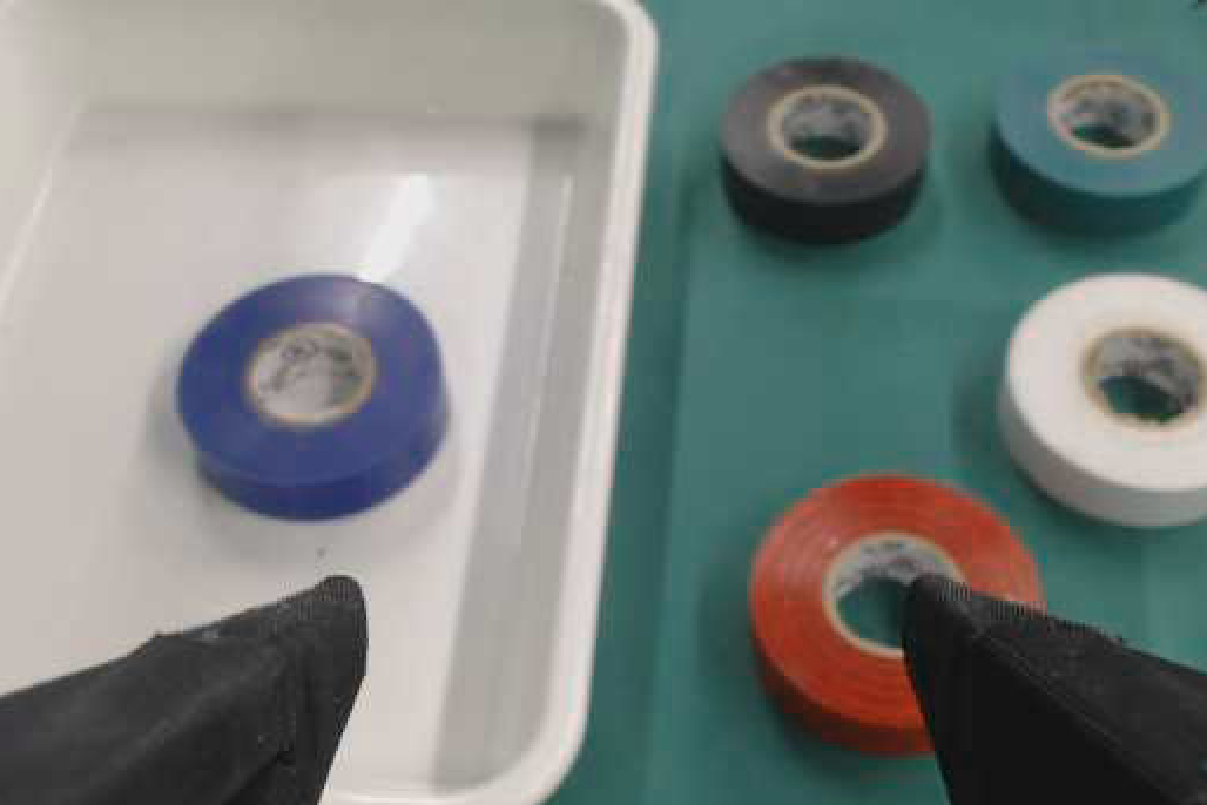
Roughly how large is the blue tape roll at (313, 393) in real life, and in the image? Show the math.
Physical size ≈ 7.2 cm
Opposite edges: (195, 445), (437, 348)
Size in the image = √((437 − 195)² + (445 − 348)²) = 261 px
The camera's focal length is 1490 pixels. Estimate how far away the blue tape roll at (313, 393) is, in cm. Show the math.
Depth = focal length × physical size / size in the image = 1490 × 7.2 / 261 = 41.1 cm
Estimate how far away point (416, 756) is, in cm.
38.1
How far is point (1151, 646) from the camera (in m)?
0.39
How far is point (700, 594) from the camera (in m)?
0.40
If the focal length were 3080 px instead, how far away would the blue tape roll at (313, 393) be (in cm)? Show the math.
Depth = focal length × physical size / size in the image = 3080 × 7.2 / 261 = 85.0 cm
